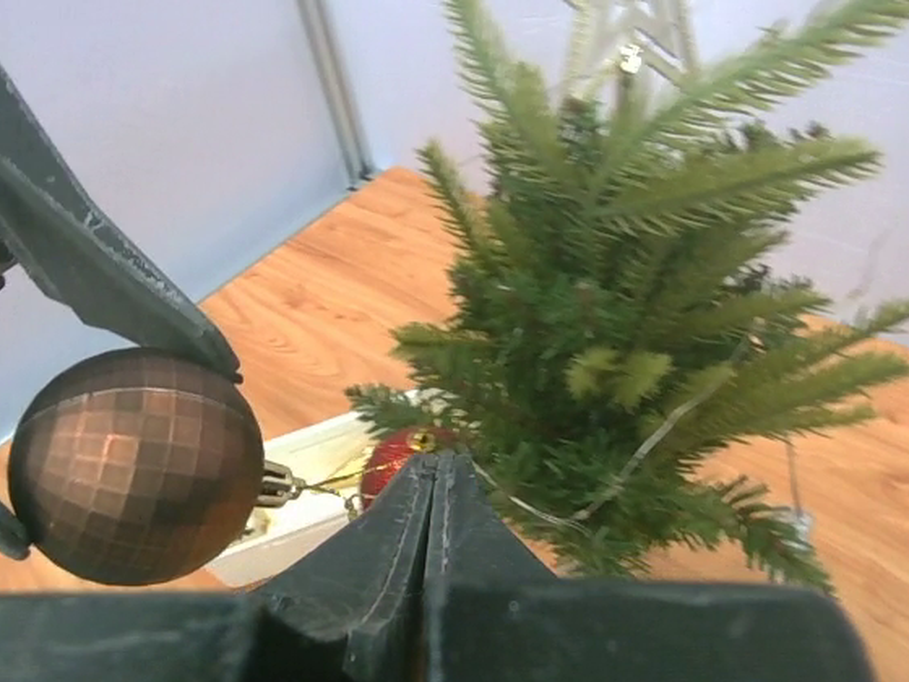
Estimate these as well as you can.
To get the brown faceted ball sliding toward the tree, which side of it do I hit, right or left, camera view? Left
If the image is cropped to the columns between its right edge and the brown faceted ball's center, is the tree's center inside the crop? Yes
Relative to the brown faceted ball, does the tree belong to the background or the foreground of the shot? The background
